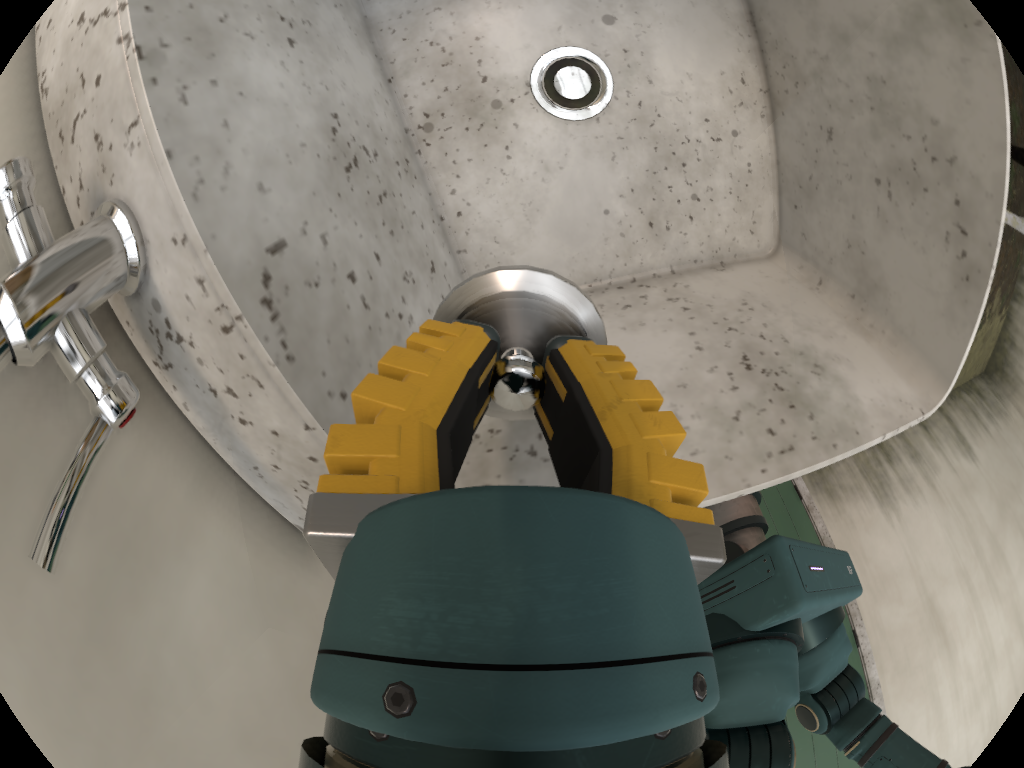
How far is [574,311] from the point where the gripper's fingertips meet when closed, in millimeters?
32

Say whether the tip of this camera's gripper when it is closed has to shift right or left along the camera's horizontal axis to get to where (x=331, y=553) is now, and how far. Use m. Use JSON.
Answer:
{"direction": "left", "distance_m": 0.034}

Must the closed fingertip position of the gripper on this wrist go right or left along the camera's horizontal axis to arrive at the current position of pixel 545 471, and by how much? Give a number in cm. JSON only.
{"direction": "right", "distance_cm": 2.4}

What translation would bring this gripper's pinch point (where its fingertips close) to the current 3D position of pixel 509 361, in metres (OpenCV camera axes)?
(-0.003, -0.008, -0.005)

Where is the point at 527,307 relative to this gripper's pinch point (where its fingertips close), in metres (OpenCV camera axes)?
(0.003, -0.026, 0.000)

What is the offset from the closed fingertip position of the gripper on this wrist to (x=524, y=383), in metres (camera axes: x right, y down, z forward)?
(0.002, -0.001, -0.004)

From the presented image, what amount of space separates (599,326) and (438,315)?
0.187 feet

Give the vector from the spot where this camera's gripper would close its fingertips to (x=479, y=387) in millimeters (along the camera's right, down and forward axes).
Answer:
(-11, 0, -14)

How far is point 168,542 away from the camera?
13.5 centimetres

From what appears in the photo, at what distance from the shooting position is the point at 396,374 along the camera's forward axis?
0.294 feet

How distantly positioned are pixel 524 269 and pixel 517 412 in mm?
60

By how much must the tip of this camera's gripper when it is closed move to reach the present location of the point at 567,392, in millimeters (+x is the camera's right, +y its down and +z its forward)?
(14, 2, -17)

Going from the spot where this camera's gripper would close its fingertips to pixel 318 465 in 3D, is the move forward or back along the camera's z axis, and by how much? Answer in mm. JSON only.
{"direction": "forward", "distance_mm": 70}

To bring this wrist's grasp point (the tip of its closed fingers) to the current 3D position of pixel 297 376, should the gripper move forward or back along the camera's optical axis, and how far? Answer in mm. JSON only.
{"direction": "forward", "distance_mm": 39}

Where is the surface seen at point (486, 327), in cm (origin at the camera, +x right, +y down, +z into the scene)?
(-0.8, -1.8, 11.2)

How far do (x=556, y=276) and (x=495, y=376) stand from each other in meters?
0.038

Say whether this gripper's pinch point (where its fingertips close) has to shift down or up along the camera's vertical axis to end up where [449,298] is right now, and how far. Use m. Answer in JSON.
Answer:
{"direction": "up", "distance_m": 0.030}

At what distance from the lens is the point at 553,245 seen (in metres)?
0.410

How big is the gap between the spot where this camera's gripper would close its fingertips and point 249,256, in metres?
0.139

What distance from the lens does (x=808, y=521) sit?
1.199 m
